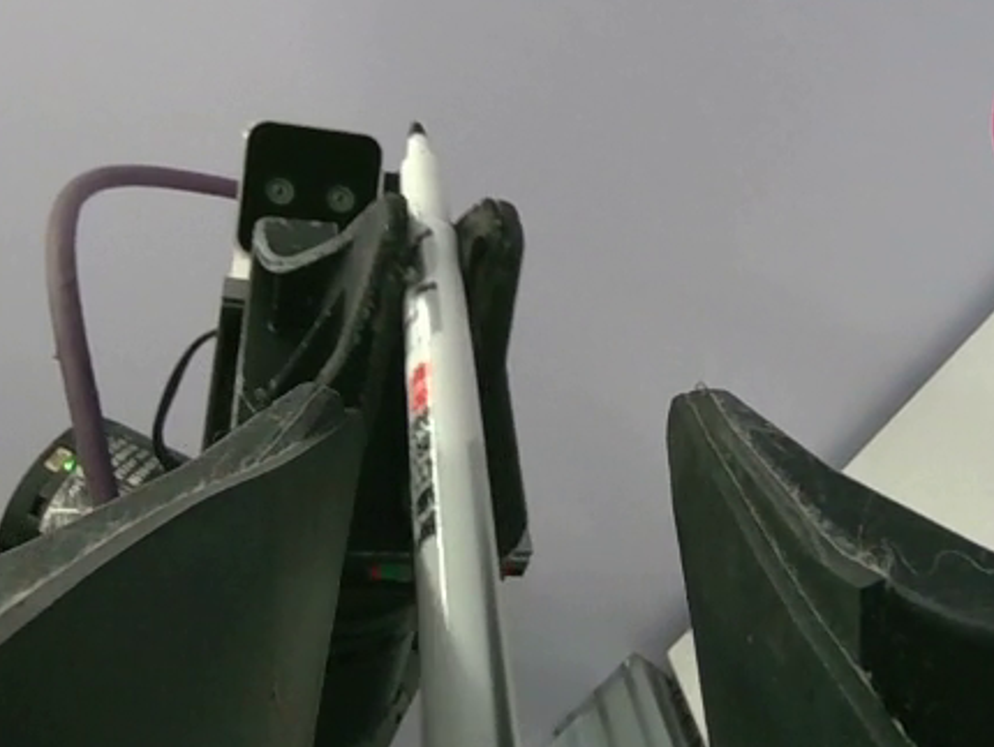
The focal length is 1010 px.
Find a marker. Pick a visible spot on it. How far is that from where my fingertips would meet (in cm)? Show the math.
Where the fingertips would meet: at (510, 401), depth ≈ 14.9 cm
Marker: at (461, 632), depth ≈ 11.5 cm
Ahead = object depth - fingertip depth = 11.5 - 14.9 = -3.4 cm
Right of the fingertips ≈ -0.5 cm
Down from the fingertips ≈ 2.2 cm
Total distance = √(ahead² + right² + down²) = √((-3.4)² + (-0.5)² + 2.2²) = 4.1 cm
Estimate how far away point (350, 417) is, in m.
0.143
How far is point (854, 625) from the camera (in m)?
0.068
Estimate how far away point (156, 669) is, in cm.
7.1
